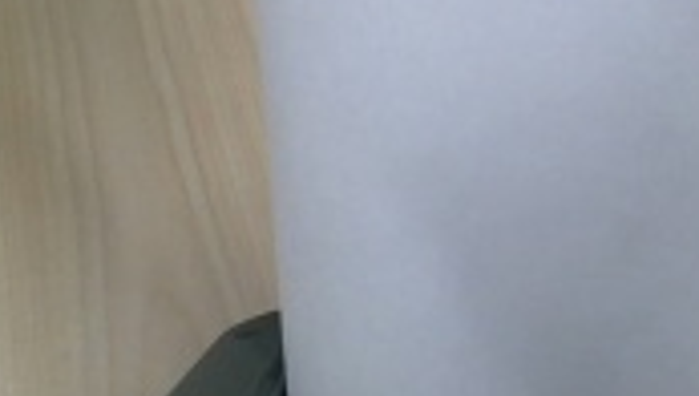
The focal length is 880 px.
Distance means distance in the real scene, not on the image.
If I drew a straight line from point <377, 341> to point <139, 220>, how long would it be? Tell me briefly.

The distance separating point <377, 341> and point <139, 220> is roughly 6.2 inches.

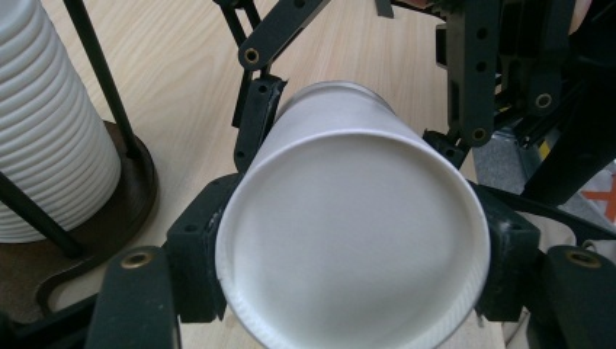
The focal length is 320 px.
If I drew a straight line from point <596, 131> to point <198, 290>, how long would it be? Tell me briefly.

The distance separating point <596, 131> and point <198, 290> is roughly 19.6 inches.

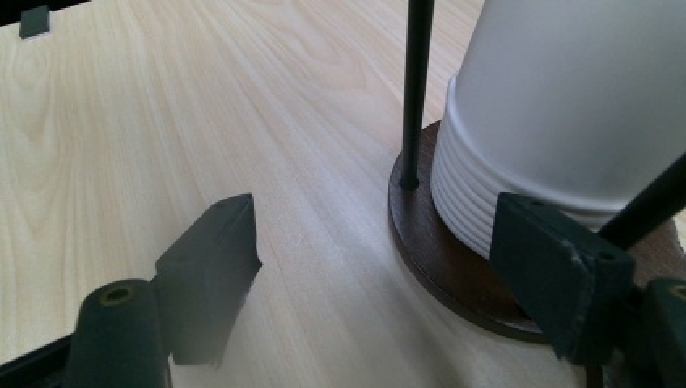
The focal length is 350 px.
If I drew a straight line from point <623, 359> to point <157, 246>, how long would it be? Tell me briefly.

The distance separating point <623, 359> and point <157, 246> is roughly 6.4 inches.

